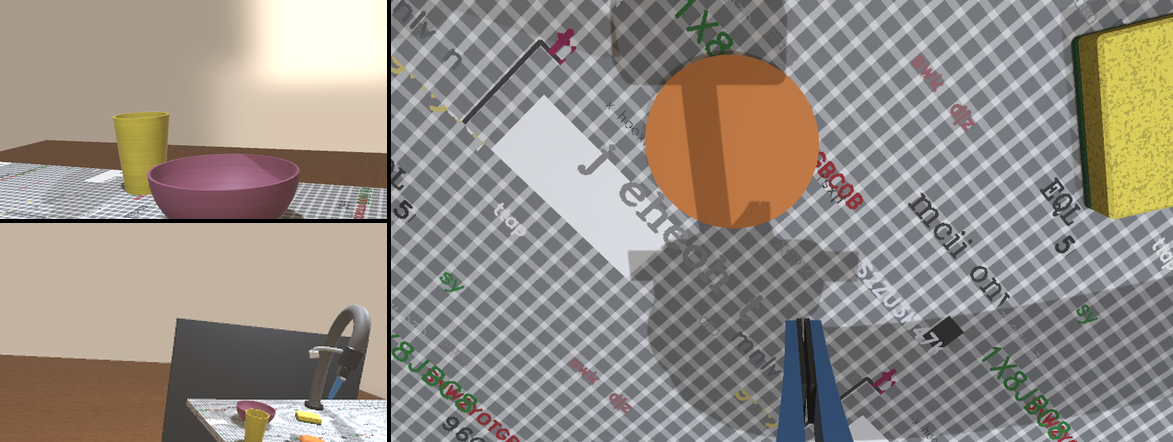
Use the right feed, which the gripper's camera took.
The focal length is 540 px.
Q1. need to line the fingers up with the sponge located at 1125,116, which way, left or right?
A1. right

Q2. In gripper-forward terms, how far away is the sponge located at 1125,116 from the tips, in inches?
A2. roughly 5.4in

